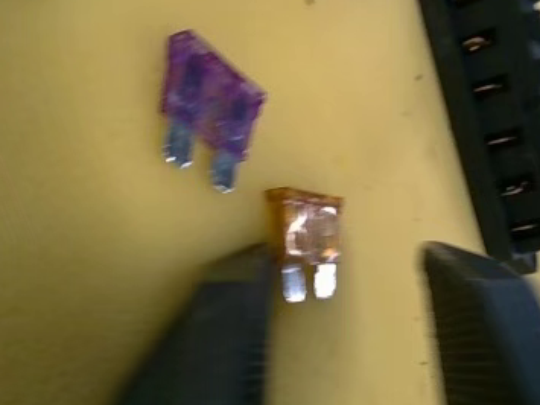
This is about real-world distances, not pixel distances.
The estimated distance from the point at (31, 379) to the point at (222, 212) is 40 millimetres.
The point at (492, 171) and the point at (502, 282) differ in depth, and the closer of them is the point at (502, 282).
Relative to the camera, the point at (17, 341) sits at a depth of 65 millimetres.
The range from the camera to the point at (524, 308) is 73 millimetres.
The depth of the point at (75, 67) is 79 millimetres.
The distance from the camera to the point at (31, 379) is 65 millimetres.
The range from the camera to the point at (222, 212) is 96 millimetres.
